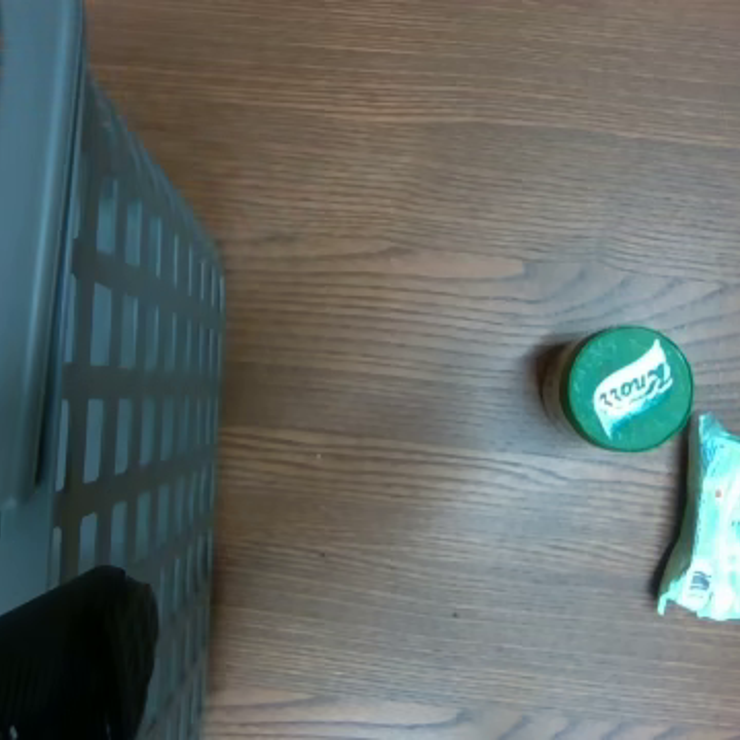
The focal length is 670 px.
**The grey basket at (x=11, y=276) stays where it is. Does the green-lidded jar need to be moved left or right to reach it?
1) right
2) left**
2) left

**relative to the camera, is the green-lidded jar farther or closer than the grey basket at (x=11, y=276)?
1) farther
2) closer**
1) farther

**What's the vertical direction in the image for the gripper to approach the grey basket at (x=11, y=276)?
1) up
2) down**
1) up

